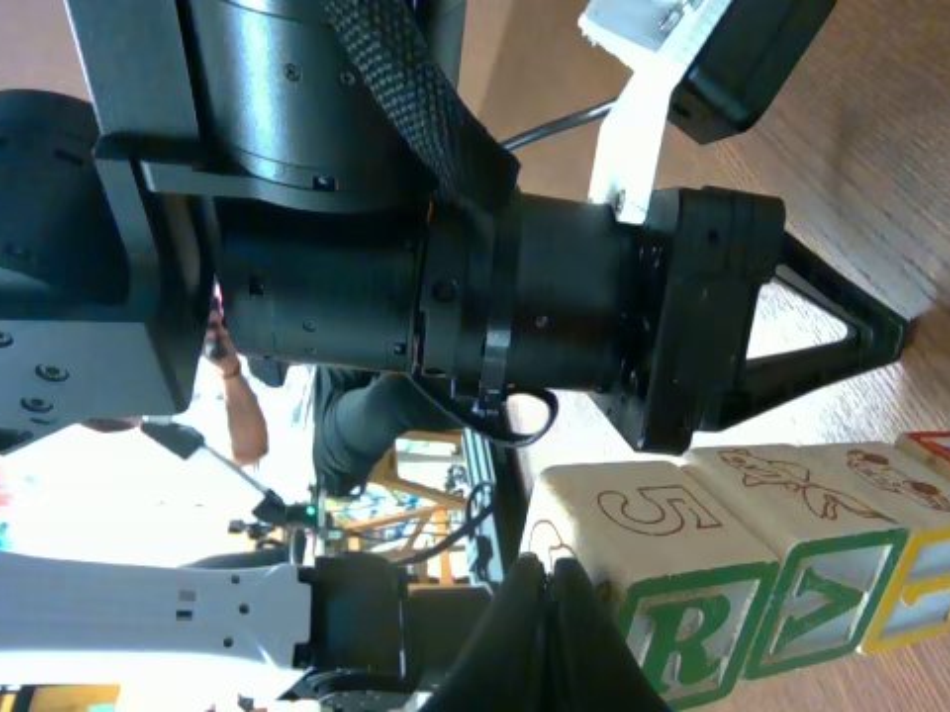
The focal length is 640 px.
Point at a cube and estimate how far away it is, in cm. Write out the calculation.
Position in the image: (782, 491)
Edge pixels: (782, 445), (839, 655)
Size in the image = √((839 − 782)² + (655 − 445)²) = 218 px
Real size ≈ 4.1 cm
Depth = focal length × real size / size in the image = 640 × 4.1 / 218 = 12.0 cm
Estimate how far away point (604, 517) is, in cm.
10.1
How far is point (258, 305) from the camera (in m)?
0.162
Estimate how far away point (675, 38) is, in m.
0.168
